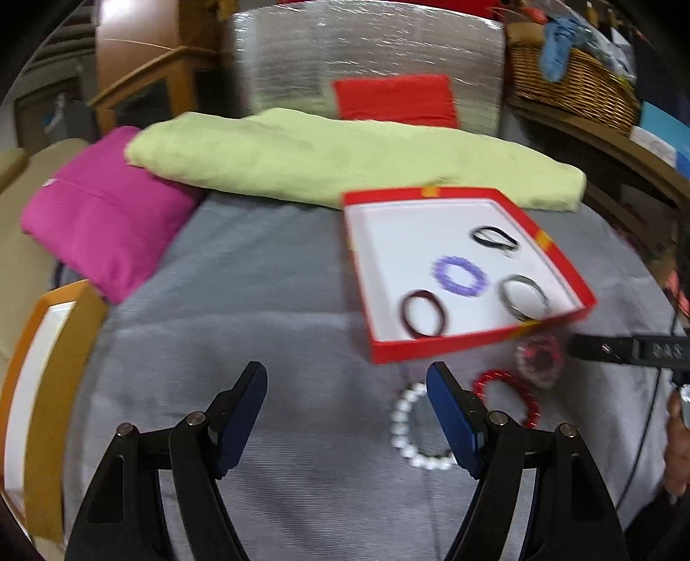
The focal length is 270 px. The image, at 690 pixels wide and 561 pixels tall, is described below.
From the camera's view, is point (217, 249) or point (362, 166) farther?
point (362, 166)

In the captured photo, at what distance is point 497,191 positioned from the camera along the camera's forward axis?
14.50 inches

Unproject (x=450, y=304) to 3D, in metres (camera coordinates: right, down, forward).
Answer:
(0.102, 0.008, 0.242)

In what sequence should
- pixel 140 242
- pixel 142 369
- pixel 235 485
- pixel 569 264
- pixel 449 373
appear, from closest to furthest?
pixel 449 373 < pixel 235 485 < pixel 142 369 < pixel 569 264 < pixel 140 242

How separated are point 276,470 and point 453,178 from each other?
1.498ft

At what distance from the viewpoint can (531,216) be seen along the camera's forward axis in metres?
0.38

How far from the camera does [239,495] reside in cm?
13.3

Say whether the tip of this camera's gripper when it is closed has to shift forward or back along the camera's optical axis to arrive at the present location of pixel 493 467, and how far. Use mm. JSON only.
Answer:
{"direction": "back", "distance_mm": 80}

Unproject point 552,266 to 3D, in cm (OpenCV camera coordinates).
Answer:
(27.5, -4.0, 27.0)

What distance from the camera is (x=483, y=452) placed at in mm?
62

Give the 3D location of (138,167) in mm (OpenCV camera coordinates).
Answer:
(-354, -220, 310)

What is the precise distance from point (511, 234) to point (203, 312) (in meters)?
0.42

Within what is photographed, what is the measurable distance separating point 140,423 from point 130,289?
8.08 inches

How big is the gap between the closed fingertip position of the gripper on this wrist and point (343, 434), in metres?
0.07

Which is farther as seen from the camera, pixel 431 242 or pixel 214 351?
pixel 431 242

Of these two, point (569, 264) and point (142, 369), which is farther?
point (569, 264)

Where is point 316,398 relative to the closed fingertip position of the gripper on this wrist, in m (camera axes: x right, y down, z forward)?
(-0.021, 0.042, 0.059)

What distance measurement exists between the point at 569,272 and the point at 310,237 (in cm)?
34.3

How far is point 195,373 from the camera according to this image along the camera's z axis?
20.4cm

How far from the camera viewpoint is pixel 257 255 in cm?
32.0

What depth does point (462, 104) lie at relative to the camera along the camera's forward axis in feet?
2.36

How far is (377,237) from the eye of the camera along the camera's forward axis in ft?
1.08

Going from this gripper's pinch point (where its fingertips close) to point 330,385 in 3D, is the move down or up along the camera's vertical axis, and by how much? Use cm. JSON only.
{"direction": "down", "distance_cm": 3.4}

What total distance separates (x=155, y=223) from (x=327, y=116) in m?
0.74

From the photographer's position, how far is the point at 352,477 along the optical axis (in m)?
0.15

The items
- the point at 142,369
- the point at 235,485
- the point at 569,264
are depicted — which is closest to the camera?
the point at 235,485

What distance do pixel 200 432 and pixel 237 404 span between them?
18 mm
